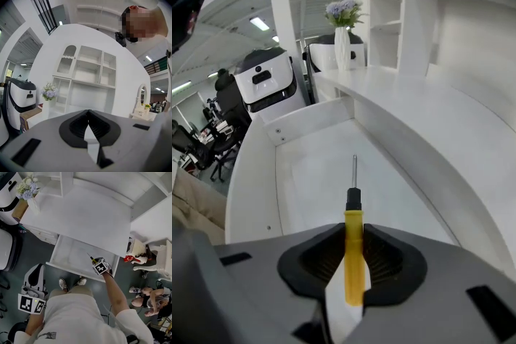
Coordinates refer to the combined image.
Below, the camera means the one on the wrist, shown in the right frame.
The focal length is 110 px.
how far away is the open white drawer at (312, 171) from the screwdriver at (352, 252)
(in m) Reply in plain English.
Somewhere around 0.184 metres.

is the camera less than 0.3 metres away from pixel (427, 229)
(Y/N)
Y

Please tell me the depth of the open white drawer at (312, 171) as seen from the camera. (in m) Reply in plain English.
The depth is 0.241 metres.

